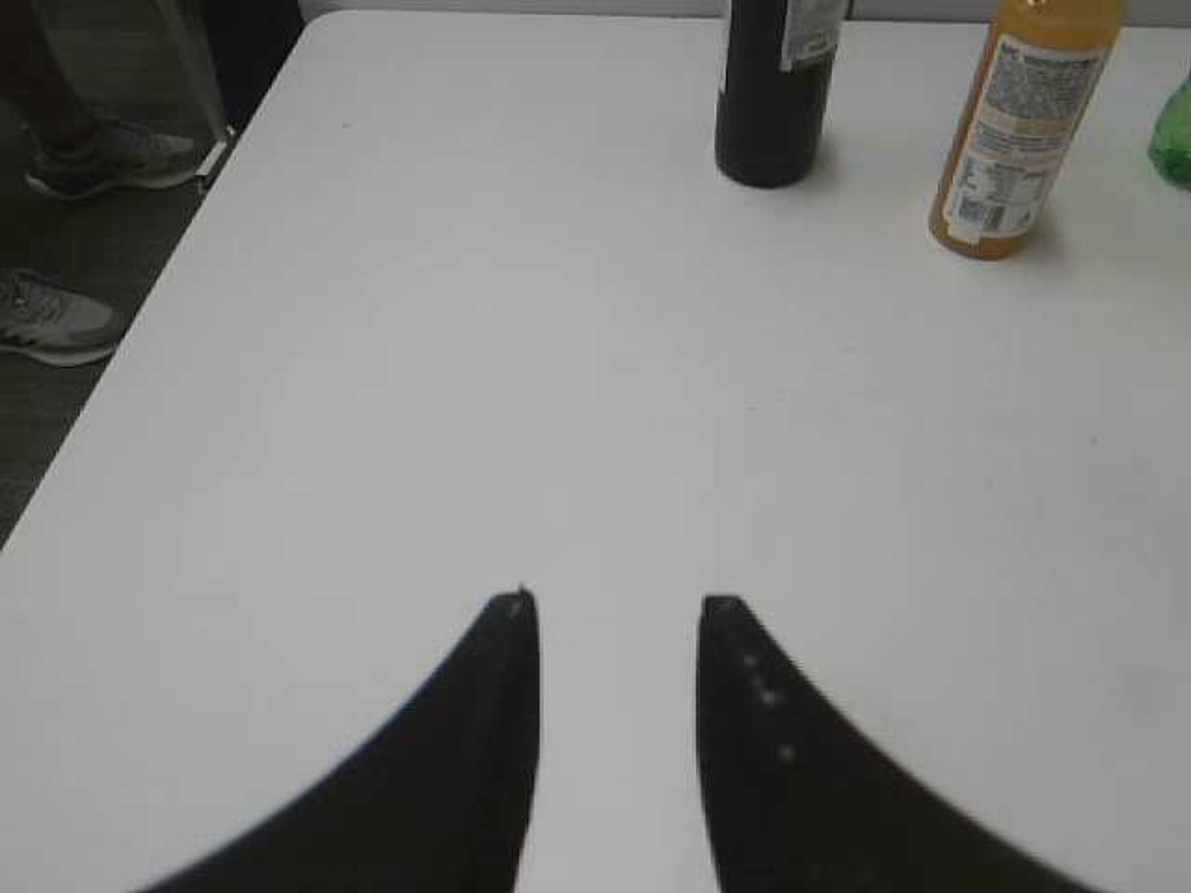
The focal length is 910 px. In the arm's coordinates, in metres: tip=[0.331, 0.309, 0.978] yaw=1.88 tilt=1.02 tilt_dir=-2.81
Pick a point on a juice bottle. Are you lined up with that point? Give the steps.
Juice bottle: at (1024, 131)
Going straight down, the gripper lands: below the image
Error right in the image ≈ 0.183 m
Error up in the image ≈ 0.311 m
Image right, in the arm's axes = (cos(yaw), sin(yaw)) = (cos(1.88), sin(1.88)) = (-0.304, 0.953)
Image up, in the arm's axes = (-sin(yaw), cos(yaw)) = (-0.953, -0.304)
Move = error right * image right + error up * image up = 0.183 * (-0.304, 0.953) + 0.311 * (-0.953, -0.304) = (-0.352, 0.080) m
Target = tip + move = (0.331, 0.309) + (-0.352, 0.080) = (-0.021, 0.389) m
Distance to move = sqrt((-0.352)^2 + 0.080^2) = 0.361 m
Lined up (within 0.02 m)? 0.361 >= 0.02, so no
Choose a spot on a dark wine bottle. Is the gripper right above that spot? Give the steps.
Dark wine bottle: at (780, 95)
Going straight down, the gripper lands: below the image
Error right in the image ≈ 0.084 m
Error up in the image ≈ 0.375 m
Image right, in the arm's axes = (cos(yaw), sin(yaw)) = (cos(1.88), sin(1.88)) = (-0.304, 0.953)
Image up, in the arm's axes = (-sin(yaw), cos(yaw)) = (-0.953, -0.304)
Move = error right * image right + error up * image up = 0.084 * (-0.304, 0.953) + 0.375 * (-0.953, -0.304) = (-0.383, -0.034) m
Target = tip + move = (0.331, 0.309) + (-0.383, -0.034) = (-0.052, 0.275) m
Distance to move = sqrt((-0.383)^2 + (-0.034)^2) = 0.385 m
Lined up (within 0.02 m)? 0.385 >= 0.02, so no
